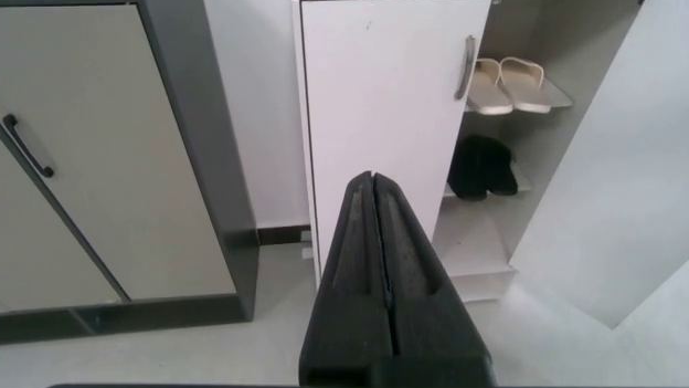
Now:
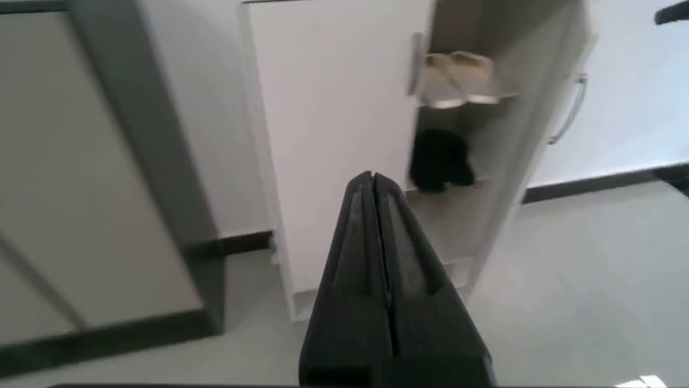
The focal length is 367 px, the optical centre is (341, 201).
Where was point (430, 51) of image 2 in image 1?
[480, 56]
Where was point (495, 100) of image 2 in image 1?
[544, 109]
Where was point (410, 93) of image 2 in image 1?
[458, 97]
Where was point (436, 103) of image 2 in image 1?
[483, 109]
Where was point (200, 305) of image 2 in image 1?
[234, 291]
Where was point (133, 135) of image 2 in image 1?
[187, 124]
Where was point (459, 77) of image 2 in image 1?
[509, 84]
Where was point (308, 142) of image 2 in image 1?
[352, 140]
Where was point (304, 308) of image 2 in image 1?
hidden
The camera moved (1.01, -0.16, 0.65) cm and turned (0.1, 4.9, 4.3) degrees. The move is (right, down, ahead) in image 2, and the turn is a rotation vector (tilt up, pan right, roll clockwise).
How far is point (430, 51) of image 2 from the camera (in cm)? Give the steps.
In image 1: (480, 56)
Lens distortion: small
Corrected for the turn = (480, 56) rotated by (-0.1, -4.9, -4.3) degrees = (434, 52)
Disparity in x = 434 - 430 = 4 px, too small to triangulate
Estimated depth ≈ 76.3 cm
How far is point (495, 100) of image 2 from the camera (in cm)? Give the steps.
In image 1: (544, 109)
Lens distortion: small
Corrected for the turn = (544, 109) rotated by (-0.1, -4.9, -4.3) degrees = (498, 100)
Disparity in x = 498 - 495 = 3 px, too small to triangulate
Estimated depth ≈ 58.9 cm
